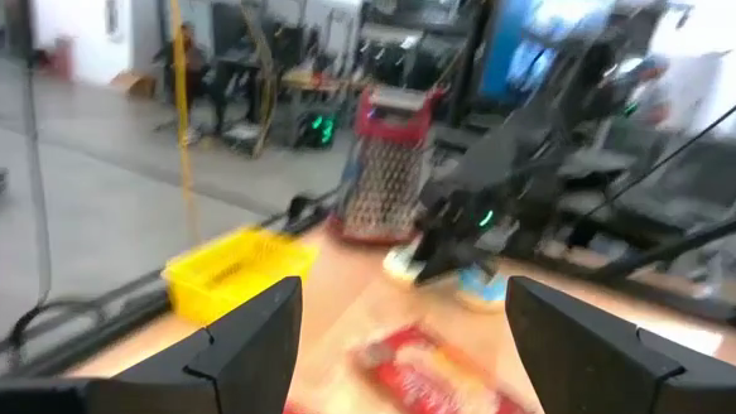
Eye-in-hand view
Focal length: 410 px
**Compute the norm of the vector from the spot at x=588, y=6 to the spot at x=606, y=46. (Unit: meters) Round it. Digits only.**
0.80

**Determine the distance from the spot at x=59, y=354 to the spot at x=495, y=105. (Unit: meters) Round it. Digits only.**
1.12

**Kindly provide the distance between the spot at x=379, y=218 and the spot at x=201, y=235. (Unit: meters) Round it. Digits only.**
1.99

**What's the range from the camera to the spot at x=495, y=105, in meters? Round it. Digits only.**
1.17

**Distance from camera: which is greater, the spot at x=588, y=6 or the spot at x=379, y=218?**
spot at x=588, y=6

